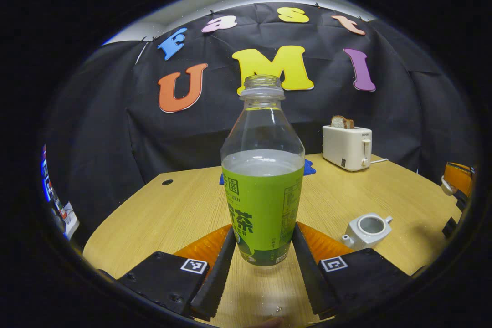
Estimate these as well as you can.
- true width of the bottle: 5 centimetres
